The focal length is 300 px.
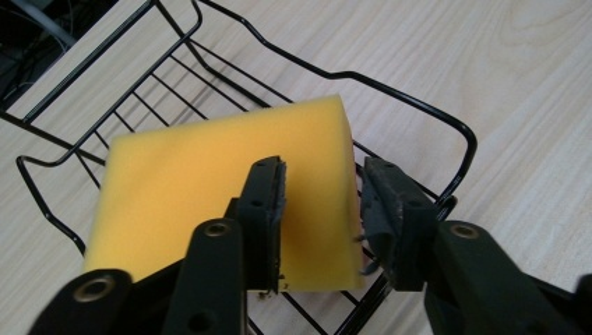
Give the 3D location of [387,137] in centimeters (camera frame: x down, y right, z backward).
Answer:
(-1.7, 5.2, -17.3)

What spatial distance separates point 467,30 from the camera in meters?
0.184

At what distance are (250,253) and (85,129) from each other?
0.816ft

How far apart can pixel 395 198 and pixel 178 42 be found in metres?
0.190

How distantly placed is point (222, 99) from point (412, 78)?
129mm

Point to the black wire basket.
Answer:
(419, 105)

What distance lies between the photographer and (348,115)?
0.185 m

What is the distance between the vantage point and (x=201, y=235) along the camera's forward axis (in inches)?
2.63

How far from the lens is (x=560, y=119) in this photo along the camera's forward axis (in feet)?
0.494

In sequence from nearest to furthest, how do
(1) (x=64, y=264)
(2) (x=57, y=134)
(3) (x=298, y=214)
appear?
1. (3) (x=298, y=214)
2. (1) (x=64, y=264)
3. (2) (x=57, y=134)

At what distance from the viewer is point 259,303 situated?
0.521 ft

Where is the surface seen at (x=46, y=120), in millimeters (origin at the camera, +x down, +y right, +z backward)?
(-42, -225, -271)

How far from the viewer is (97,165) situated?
0.758 feet

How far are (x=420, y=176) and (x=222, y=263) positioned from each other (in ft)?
0.424

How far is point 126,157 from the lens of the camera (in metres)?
0.139

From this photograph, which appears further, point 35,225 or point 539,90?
point 35,225

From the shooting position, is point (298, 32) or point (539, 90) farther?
point (298, 32)

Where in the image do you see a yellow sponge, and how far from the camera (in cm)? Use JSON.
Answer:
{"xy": [210, 173], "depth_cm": 11.3}

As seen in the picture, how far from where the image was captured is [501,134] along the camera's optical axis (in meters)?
0.156
